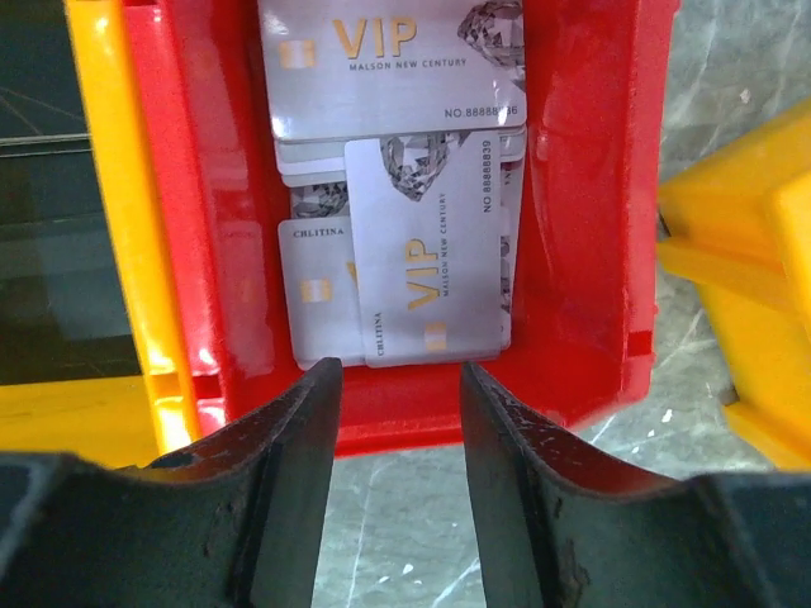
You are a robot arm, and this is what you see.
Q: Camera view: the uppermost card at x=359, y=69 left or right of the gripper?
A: Left
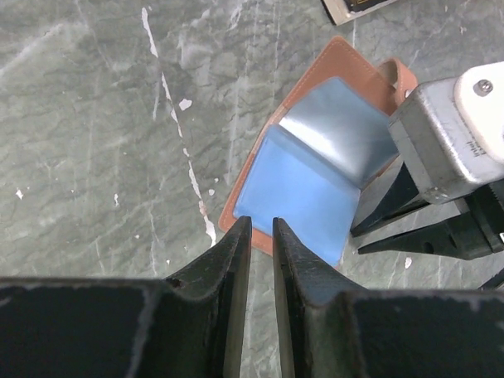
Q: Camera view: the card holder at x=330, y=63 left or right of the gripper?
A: Right
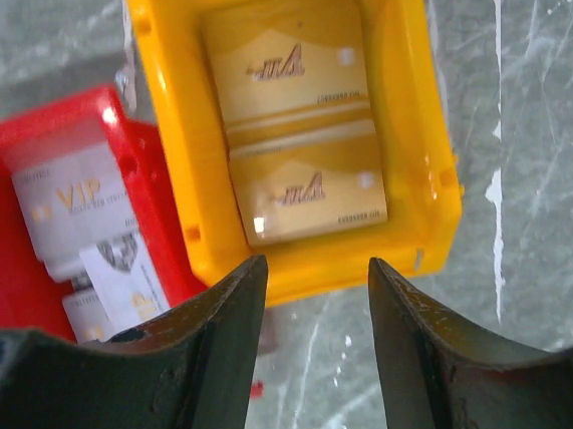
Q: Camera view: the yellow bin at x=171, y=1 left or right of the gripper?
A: Left
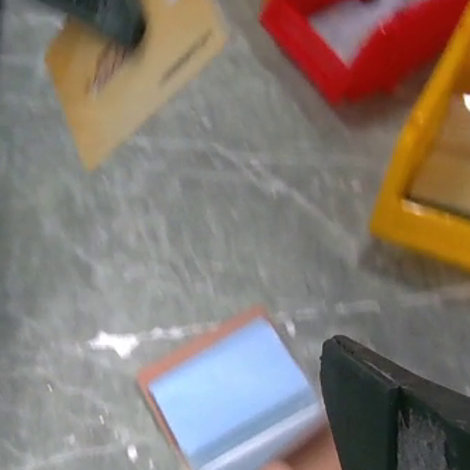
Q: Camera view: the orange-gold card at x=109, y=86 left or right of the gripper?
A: Left
